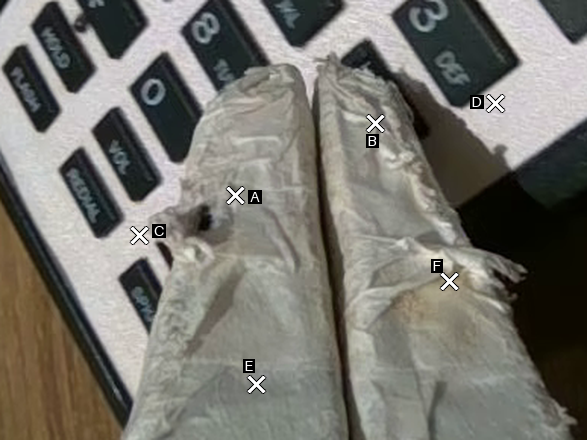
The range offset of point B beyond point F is 2 cm.
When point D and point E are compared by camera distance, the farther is point D.
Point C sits 16 cm from the camera.
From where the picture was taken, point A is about 10 cm away.
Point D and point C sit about 7 cm from each other.
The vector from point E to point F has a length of 2 cm.
